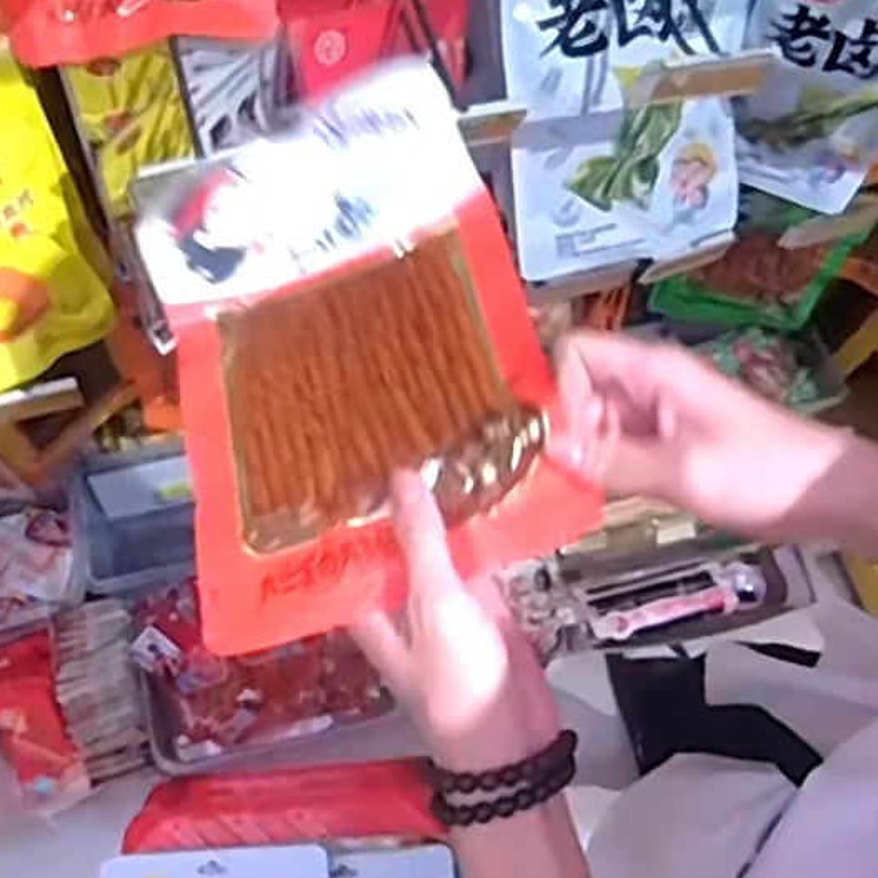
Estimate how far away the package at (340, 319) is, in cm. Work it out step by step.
Edges: (336, 88), (509, 567)
True size ≈ 24.1 cm
Size in the image = √((509 − 336)² + (567 − 88)²) = 509 px
Focal length ≈ 1030 px
Distance = focal length × true size / size in the image = 1030 × 24.1 / 509 = 48.8 cm
